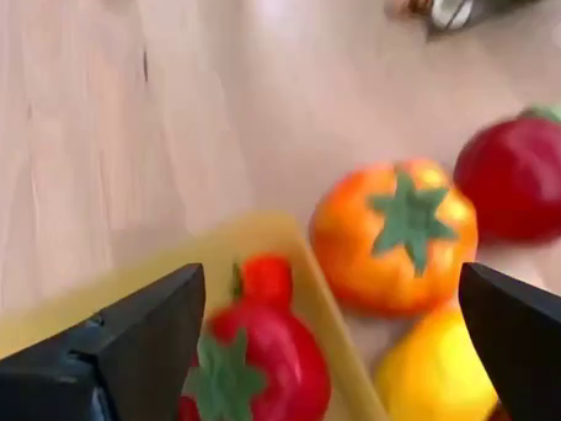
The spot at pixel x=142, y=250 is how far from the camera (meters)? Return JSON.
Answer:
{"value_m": 0.250}
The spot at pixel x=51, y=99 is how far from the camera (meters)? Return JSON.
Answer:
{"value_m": 0.300}
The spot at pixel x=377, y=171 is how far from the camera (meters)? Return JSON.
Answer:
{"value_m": 0.194}
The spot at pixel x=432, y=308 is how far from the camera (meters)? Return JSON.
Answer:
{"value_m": 0.186}
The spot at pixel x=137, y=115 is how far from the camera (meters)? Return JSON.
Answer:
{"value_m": 0.288}
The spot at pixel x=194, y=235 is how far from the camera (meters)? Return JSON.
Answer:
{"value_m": 0.250}
